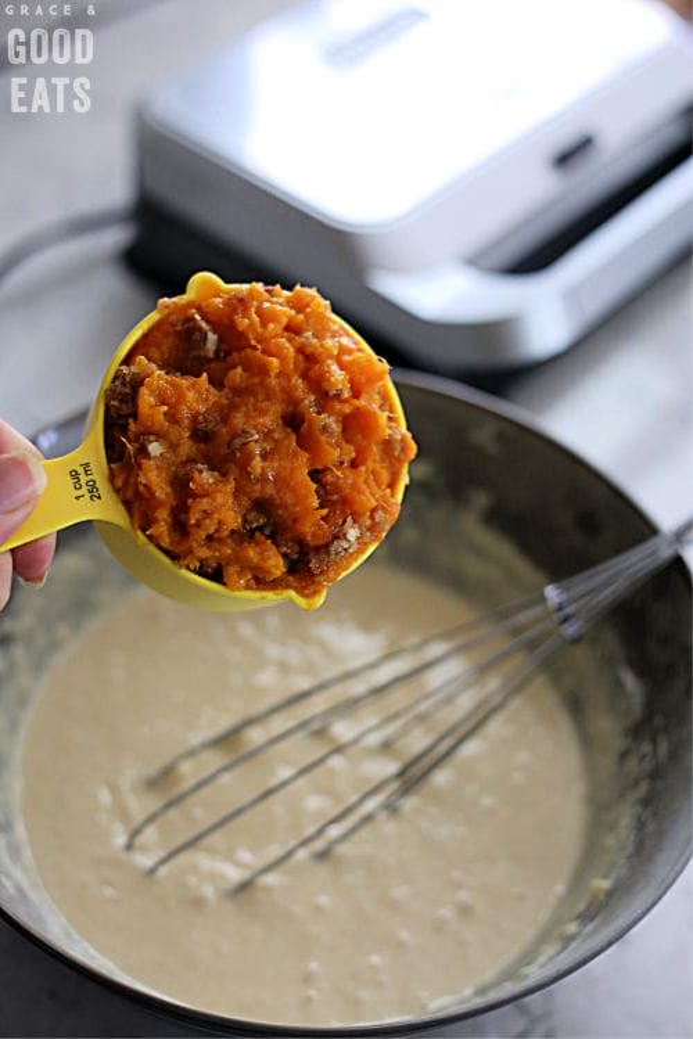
the pale batter at 301,913 ↔ the mashed sweet potato at 257,438 distance: 6.6 in
farther from camera (point 564,306 vs the mashed sweet potato at 257,438): Point 564,306
the pale batter at 301,913 distance to camera: 23.5 in
point 627,665 depth (from camera): 25.9 in
point 22,608 depth (from camera): 25.9 in
dist point 627,665 to point 564,306: 5.8 in
point 117,759 camera distance: 25.0 in
